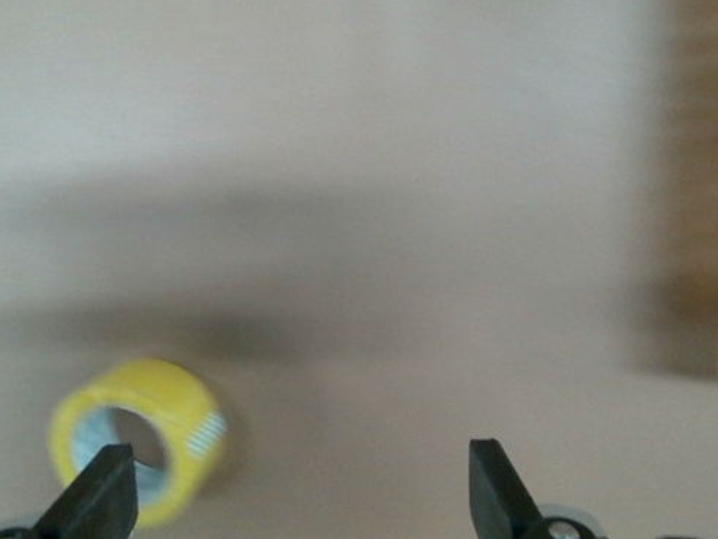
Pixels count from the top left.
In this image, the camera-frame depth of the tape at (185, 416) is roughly 36.0 cm.
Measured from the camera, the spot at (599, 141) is 33.9 cm away.
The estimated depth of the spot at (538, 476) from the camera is 39.0 cm.
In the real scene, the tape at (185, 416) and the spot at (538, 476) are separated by 23.6 cm, point to point.
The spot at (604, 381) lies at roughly 36.9 cm from the camera.
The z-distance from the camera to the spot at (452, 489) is 40.3 cm.
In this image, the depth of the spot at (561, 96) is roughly 34.0 cm.
